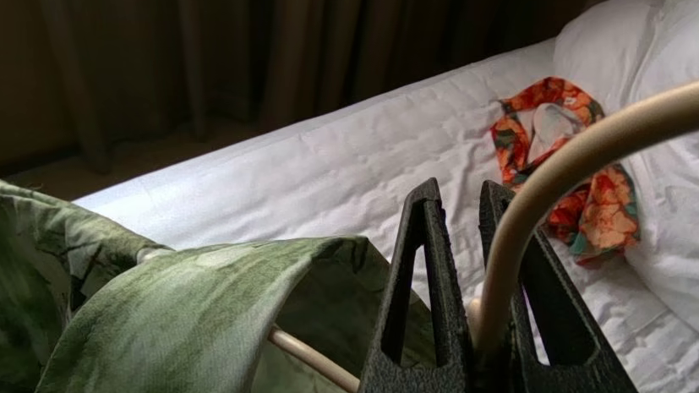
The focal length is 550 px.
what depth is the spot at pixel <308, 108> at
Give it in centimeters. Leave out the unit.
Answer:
189.5
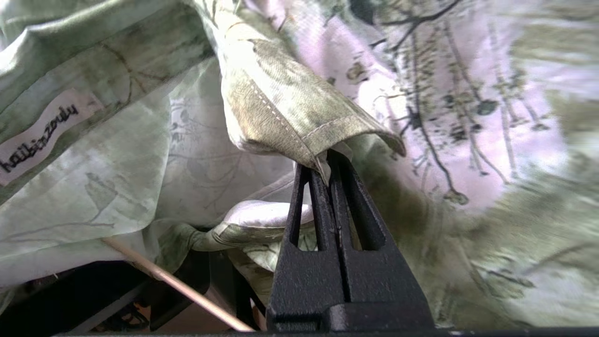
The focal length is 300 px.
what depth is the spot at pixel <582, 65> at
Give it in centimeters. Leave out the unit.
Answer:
11.0
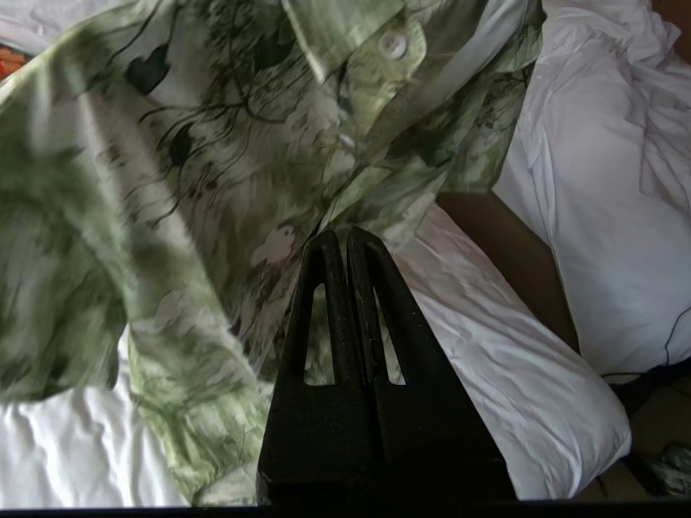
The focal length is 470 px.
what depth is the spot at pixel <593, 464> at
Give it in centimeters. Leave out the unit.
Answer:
76.2
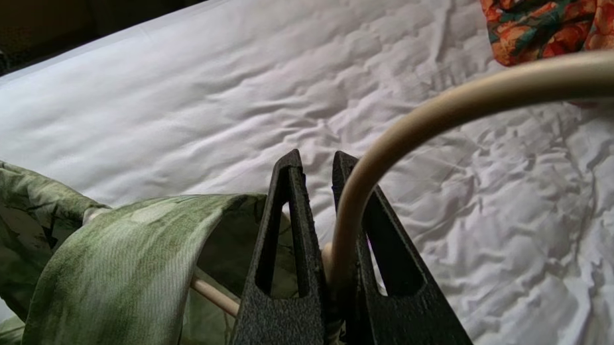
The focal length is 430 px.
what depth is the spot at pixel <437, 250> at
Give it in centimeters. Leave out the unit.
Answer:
58.9
